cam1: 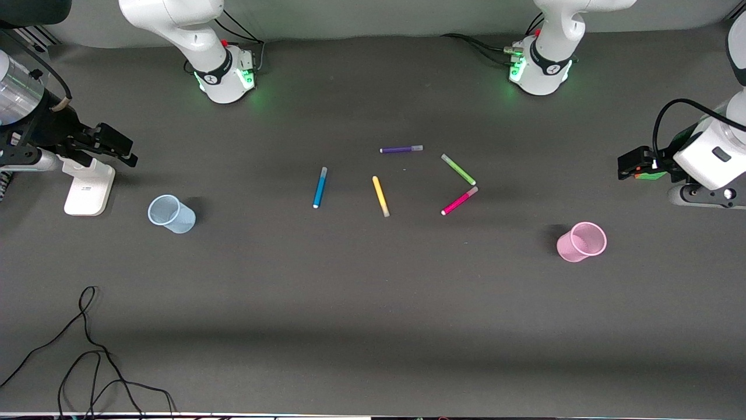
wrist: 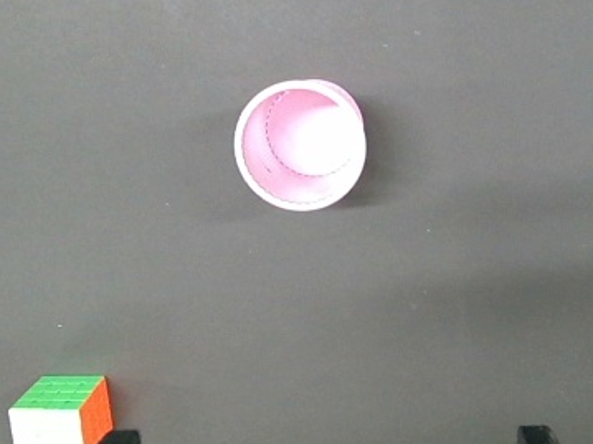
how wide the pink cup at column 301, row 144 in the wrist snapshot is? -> 89 mm.
